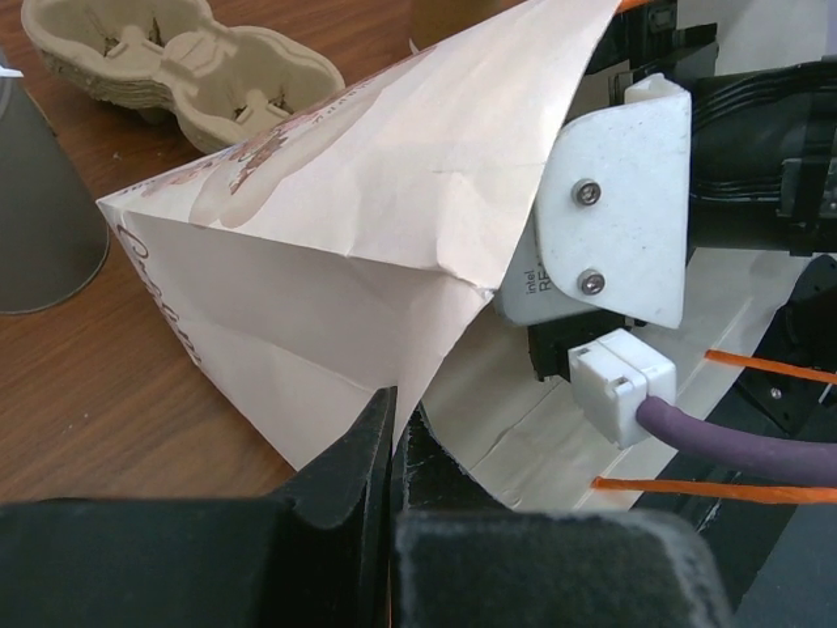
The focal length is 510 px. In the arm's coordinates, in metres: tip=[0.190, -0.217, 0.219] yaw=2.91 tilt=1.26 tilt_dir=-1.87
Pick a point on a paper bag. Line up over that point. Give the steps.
Paper bag: pixel (408, 195)
Spot straight below the gripper: (348, 479)
Offset right in the image ≈ -0.007 m, ignoring height (the point only appears right of the landing spot because of the viewpoint)
Offset up in the image ≈ 0.033 m
Image right, in the arm's axes = (cos(yaw), sin(yaw)) = (cos(2.91), sin(2.91)) = (-0.973, 0.230)
Image up, in the arm's axes = (-sin(yaw), cos(yaw)) = (-0.230, -0.973)
Move = offset right × image right + offset up × image up = -0.007 × (-0.973, 0.230) + 0.033 × (-0.230, -0.973) = (-0.001, -0.034) m
New position = tip + move = (0.190, -0.217) + (-0.001, -0.034) = (0.189, -0.251) m
Length of the move = √((-0.001)² + (-0.034)²) = 0.034 m
Lined up already (within 0.02 m)? 0.034 ≥ 0.02, so no
